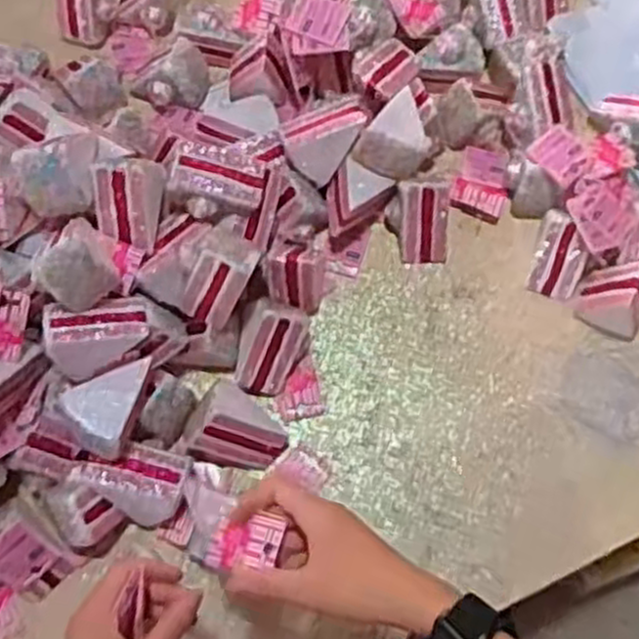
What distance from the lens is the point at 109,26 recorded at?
883 millimetres

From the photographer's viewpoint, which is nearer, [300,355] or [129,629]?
[129,629]

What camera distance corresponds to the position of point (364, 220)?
2.658 feet

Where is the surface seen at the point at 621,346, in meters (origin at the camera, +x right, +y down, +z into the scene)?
(0.311, 0.027, 0.803)

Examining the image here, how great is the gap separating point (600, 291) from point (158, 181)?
17.27 inches

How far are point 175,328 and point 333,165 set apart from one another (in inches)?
9.07

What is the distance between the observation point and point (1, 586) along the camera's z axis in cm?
72.1

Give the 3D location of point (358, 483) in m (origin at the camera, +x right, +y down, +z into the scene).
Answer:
(0.037, 0.156, 0.753)

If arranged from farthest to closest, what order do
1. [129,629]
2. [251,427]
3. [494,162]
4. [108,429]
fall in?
[494,162] > [251,427] > [108,429] > [129,629]

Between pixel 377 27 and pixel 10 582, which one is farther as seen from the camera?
pixel 377 27

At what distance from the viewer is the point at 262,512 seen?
556mm

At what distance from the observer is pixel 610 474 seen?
0.760 meters

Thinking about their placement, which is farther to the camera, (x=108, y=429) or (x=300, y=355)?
(x=300, y=355)

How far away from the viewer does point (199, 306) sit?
2.359 ft

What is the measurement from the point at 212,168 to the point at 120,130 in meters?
0.143

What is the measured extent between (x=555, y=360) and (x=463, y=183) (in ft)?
0.679

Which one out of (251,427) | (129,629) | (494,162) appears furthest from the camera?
(494,162)

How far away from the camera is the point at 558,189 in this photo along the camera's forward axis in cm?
78.6

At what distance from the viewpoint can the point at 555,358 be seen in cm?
79.3

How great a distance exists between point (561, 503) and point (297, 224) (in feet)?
1.218

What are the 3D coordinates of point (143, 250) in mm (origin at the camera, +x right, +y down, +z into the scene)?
(-160, -63, 702)

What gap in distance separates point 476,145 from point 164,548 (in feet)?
1.707

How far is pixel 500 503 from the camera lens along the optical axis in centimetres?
75.5
